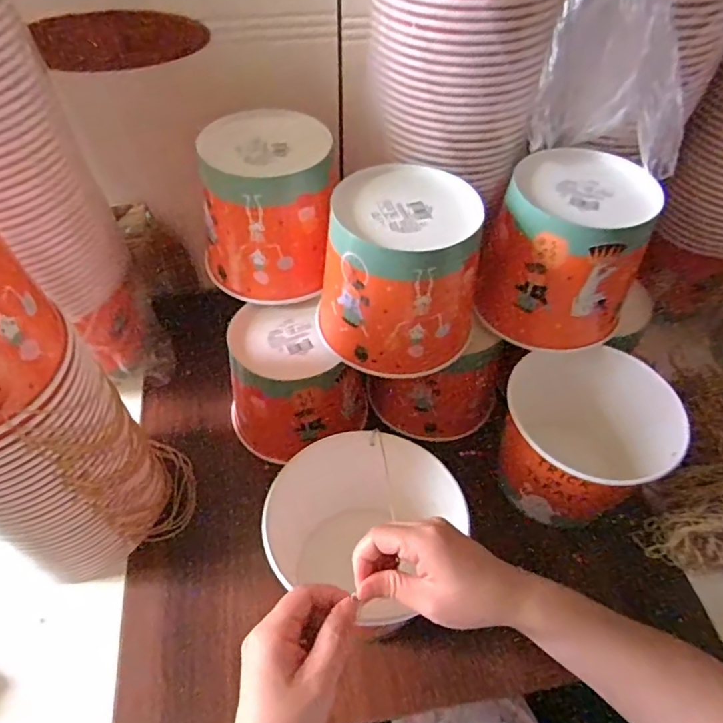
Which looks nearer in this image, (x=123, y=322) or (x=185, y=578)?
(x=185, y=578)

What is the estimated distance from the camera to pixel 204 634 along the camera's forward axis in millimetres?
481

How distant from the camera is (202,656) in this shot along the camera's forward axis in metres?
0.468

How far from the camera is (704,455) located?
0.596 metres

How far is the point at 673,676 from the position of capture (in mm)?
321

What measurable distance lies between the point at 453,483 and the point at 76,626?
38.8cm

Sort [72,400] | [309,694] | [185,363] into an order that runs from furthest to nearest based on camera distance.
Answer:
[185,363]
[72,400]
[309,694]

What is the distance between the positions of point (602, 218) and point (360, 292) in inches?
8.79

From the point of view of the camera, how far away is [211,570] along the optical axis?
52.0cm

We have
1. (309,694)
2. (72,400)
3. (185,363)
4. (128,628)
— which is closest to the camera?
(309,694)

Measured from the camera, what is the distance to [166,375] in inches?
26.65

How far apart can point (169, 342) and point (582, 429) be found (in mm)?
537

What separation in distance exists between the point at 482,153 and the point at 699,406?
1.333 feet

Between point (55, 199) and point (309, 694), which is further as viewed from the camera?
point (55, 199)

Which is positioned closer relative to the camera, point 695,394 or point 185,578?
point 185,578

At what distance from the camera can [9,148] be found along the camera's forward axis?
43.6cm

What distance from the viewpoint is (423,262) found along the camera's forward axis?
16.97 inches

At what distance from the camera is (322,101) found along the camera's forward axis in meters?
0.646

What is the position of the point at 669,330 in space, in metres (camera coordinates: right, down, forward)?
(0.416, -0.039, 0.716)

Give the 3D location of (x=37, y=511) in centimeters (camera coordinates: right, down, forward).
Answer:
(-26.1, 12.2, 41.4)

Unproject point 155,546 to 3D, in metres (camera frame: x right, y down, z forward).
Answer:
(-0.213, 0.192, 0.528)

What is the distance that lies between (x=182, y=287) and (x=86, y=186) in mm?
204

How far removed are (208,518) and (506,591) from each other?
1.145 ft
